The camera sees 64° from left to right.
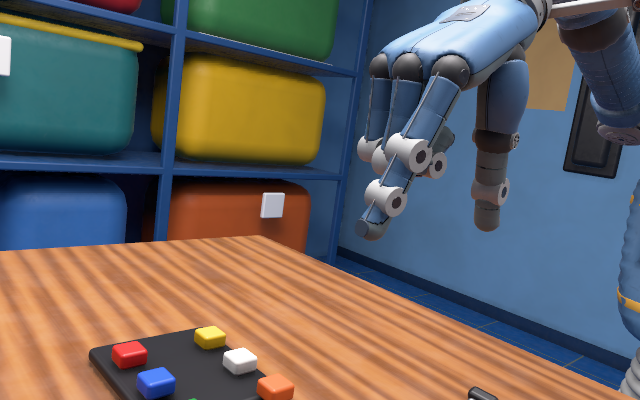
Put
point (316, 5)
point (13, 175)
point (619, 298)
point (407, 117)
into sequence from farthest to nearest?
1. point (316, 5)
2. point (13, 175)
3. point (619, 298)
4. point (407, 117)

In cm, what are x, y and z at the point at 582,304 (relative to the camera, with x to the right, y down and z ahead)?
(156.7, 62.4, 303.5)

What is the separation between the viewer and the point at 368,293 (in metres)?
1.15

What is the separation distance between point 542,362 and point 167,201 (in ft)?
6.65

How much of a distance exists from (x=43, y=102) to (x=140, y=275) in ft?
4.88

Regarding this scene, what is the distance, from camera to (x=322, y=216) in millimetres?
4331

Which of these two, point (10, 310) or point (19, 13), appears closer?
point (10, 310)

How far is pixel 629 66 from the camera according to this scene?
0.96 metres

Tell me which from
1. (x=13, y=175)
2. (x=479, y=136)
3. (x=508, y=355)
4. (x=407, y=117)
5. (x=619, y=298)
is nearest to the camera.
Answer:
(x=407, y=117)

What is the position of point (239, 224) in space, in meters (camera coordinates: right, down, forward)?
(-0.474, 0.144, 2.994)

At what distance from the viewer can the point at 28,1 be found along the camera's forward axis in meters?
1.99

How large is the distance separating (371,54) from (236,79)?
1.80 metres

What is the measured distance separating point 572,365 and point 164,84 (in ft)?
9.06

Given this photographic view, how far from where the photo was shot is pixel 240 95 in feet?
9.25

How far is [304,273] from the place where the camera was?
1.24 metres

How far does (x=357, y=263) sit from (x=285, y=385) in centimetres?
374.8

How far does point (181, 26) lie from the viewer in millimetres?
2410

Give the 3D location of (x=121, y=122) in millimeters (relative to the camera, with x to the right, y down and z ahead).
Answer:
(-946, -369, 2422)

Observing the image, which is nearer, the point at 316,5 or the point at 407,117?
the point at 407,117

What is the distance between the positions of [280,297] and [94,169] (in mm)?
1575

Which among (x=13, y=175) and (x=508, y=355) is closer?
(x=508, y=355)

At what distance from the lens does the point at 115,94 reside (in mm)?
2368

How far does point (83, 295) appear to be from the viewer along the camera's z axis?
36.28 inches
